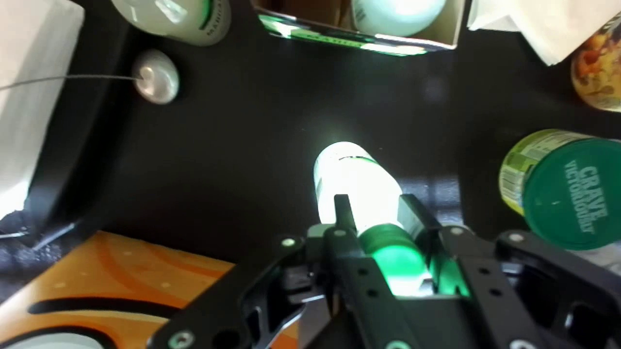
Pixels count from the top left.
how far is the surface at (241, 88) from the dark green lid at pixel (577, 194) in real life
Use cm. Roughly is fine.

It comes to 27 centimeters.

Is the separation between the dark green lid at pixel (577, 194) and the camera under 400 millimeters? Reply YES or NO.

YES.

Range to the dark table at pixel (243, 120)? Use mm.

Estimated at 309 millimeters.

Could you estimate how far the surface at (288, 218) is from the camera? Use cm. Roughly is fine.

34 centimeters or so.

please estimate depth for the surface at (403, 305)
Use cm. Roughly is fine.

Roughly 9 centimeters from the viewpoint.

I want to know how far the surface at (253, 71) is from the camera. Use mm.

I'd estimate 297 millimeters.

